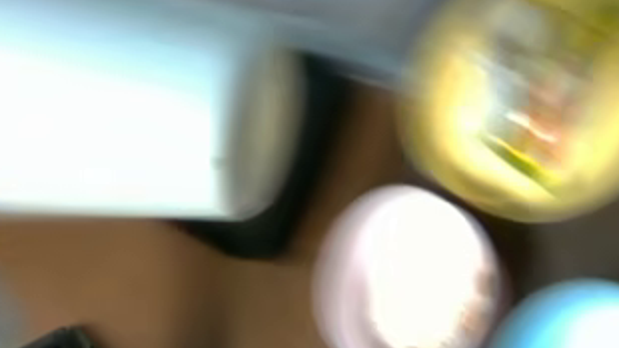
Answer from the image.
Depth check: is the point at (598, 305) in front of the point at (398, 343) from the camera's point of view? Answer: Yes
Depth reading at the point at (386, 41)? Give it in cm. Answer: Around 54.1 centimeters.
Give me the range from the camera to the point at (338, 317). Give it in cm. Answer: Roughly 45.0 centimeters from the viewpoint.
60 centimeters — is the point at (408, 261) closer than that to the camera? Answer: Yes
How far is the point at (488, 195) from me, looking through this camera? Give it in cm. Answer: It's about 42.9 centimeters away.
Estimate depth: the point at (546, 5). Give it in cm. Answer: It's roughly 43.8 centimeters from the lens.
